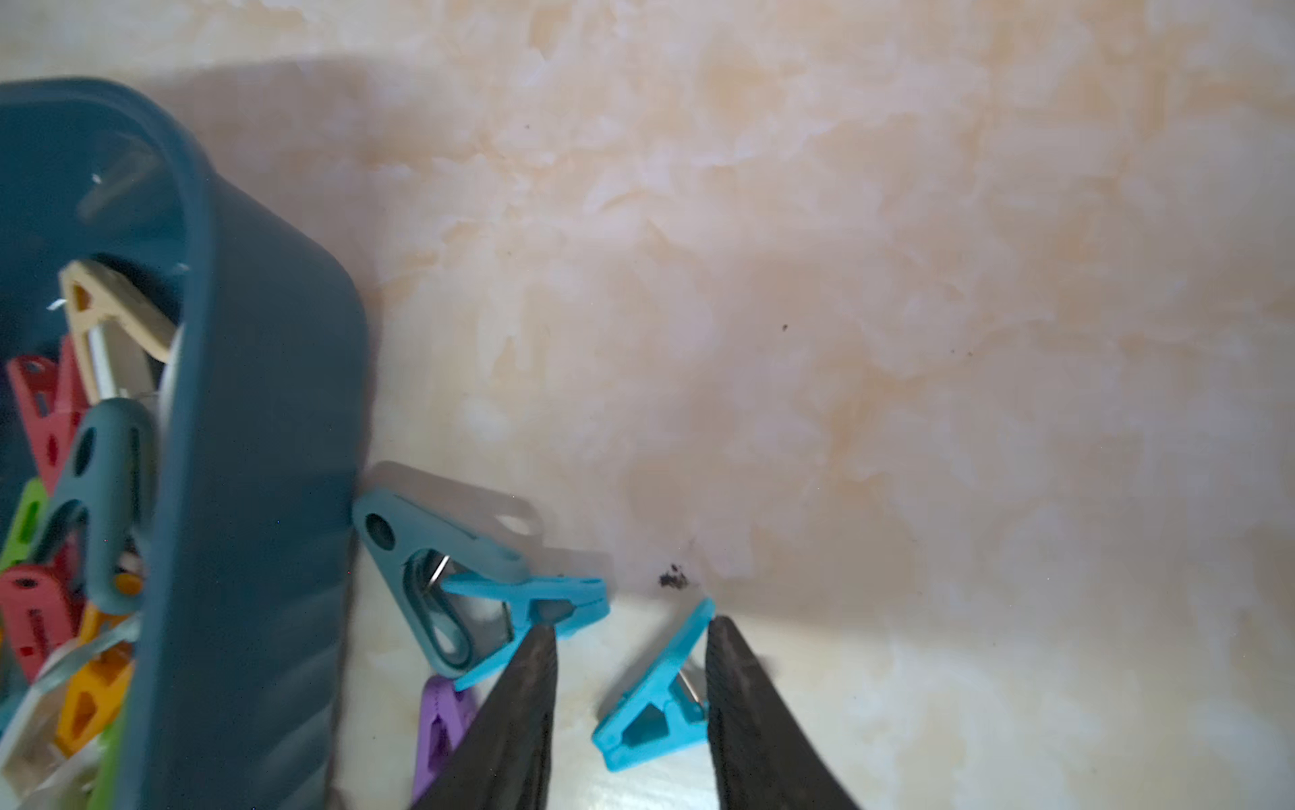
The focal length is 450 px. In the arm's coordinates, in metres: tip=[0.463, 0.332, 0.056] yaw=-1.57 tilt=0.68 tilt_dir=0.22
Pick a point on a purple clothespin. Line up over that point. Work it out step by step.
Purple clothespin: at (447, 713)
Where the gripper would land: (661, 608)
Gap right in the image ≈ -0.061 m
Gap up in the image ≈ -0.027 m
Image right, in the arm's axes = (cos(yaw), sin(yaw)) = (cos(-1.57), sin(-1.57)) = (0.001, -1.000)
Image up, in the arm's axes = (-sin(yaw), cos(yaw)) = (1.000, 0.001)
Move = gap right × image right + gap up × image up = -0.061 × (0.001, -1.000) + (-0.027) × (1.000, 0.001) = (-0.027, 0.061) m
Goal = tip + move = (0.463, 0.332) + (-0.027, 0.061) = (0.436, 0.393) m
Distance to move = √((-0.027)² + 0.061²) = 0.067 m
Already lined up (within 0.02 m)? 0.067 ≥ 0.02, so no
